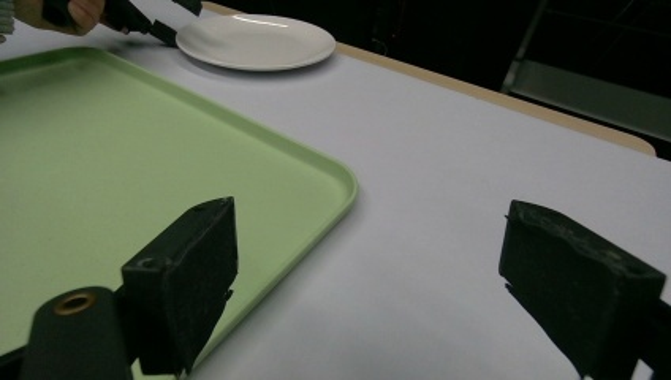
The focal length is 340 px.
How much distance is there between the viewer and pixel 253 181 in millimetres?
257

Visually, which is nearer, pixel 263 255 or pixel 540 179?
pixel 263 255

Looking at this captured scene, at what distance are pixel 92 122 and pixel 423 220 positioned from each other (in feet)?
0.946

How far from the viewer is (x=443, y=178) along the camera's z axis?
282 mm

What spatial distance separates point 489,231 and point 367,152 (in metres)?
0.117

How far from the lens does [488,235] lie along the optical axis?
239 mm

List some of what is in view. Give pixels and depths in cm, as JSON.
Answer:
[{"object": "green tray", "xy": [119, 159], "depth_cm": 26.4}, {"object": "white plate", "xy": [258, 41], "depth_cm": 46.3}, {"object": "white table", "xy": [442, 149], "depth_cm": 31.2}]

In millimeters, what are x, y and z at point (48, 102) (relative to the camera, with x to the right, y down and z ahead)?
(-263, -82, 313)

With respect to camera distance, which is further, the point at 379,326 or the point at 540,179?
the point at 540,179

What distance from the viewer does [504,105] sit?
434mm

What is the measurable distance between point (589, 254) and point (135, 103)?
1.182 feet

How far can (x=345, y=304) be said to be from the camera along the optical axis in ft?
0.633

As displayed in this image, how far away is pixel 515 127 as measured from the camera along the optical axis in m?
0.350

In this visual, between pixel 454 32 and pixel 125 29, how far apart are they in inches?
59.58

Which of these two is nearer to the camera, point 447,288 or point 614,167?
point 447,288

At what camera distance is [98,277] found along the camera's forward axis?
0.624 feet

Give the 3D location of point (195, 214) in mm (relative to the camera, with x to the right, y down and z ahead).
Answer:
(-34, 6, 83)

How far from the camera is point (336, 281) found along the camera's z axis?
0.204 m
